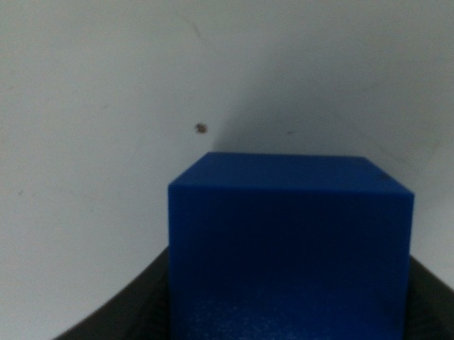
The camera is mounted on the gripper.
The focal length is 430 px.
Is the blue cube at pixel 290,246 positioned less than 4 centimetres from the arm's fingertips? Yes.
